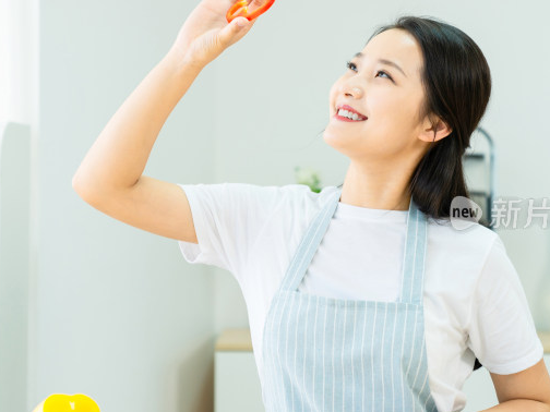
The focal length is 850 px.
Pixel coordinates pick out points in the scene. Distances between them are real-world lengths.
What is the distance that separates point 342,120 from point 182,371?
5.03 ft

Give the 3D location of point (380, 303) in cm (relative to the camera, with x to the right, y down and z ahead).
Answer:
(17, 15, 134)

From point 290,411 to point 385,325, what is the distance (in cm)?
21

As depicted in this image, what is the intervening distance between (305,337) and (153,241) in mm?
1256

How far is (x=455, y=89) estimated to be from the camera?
148cm

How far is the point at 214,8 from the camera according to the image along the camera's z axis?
1.34m

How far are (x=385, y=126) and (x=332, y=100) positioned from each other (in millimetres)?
101

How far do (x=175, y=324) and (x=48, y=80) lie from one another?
93 centimetres

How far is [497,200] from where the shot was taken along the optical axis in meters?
3.00

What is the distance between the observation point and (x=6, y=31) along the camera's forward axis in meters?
2.12

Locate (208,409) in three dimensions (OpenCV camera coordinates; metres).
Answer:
(-0.24, 0.73, 3.03)

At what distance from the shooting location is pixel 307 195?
5.07 feet

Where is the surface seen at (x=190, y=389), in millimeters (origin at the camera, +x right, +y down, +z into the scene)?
(-282, 613, 2810)

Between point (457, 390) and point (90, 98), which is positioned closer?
point (457, 390)

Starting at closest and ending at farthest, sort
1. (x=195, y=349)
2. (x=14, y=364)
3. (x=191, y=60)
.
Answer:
(x=191, y=60)
(x=14, y=364)
(x=195, y=349)

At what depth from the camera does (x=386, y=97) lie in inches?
56.2

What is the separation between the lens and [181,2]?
271 centimetres

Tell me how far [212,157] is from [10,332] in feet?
4.12

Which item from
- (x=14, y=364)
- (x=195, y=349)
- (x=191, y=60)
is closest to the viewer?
(x=191, y=60)

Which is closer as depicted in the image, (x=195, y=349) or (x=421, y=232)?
(x=421, y=232)

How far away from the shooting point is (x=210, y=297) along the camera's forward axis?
3065 mm

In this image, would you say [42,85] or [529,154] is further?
[529,154]

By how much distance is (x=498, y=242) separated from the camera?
4.68 feet
